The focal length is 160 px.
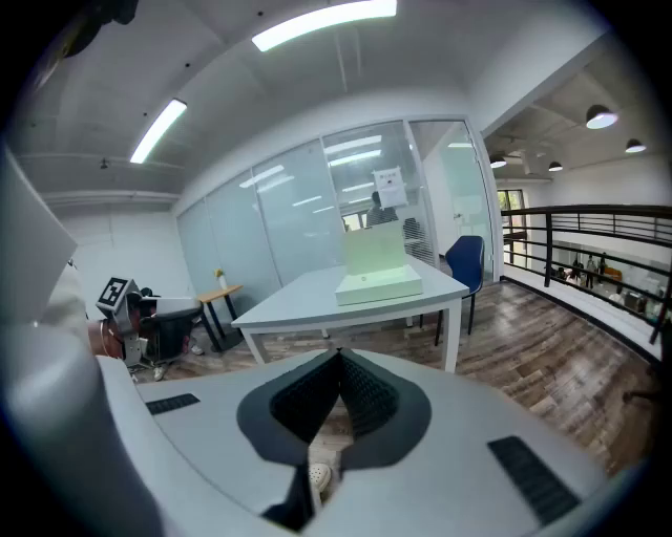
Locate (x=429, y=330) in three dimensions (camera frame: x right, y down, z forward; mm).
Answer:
(849, 577, 1335)

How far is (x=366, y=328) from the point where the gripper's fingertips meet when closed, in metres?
1.697

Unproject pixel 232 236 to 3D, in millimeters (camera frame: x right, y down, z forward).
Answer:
(-1653, -517, 2150)

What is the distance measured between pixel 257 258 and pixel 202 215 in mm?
1414

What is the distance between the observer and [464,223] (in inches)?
67.24

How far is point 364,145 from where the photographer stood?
5.347ft

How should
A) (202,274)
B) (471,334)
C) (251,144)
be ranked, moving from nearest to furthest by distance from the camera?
(471,334), (251,144), (202,274)

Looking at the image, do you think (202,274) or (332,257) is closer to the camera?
(332,257)

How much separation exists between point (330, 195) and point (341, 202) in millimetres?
170

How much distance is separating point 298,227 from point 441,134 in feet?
7.441

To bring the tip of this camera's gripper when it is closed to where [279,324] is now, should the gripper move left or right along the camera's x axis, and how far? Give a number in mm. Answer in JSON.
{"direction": "left", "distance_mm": 236}

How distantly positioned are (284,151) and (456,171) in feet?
7.372

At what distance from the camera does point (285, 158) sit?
1.780 meters

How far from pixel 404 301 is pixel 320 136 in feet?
7.049

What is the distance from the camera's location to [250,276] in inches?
88.99

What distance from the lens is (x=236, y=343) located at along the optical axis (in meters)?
1.801

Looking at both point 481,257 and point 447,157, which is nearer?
point 481,257

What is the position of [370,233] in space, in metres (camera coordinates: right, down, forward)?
(0.152, -0.186, 0.786)

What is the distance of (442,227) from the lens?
176.6cm

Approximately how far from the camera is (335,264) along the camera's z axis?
2.035m

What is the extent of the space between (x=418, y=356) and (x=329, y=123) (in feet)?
8.970

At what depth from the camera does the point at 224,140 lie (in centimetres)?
178.1

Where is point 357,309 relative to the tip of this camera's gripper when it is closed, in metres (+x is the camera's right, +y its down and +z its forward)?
(0.067, 0.084, 0.427)

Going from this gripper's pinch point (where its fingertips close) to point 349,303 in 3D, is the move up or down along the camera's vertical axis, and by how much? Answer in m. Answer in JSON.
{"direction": "down", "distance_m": 0.074}

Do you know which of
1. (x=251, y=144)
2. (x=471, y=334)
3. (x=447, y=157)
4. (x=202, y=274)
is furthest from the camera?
(x=202, y=274)

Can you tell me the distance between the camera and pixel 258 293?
7.561ft

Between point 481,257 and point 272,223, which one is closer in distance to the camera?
point 481,257
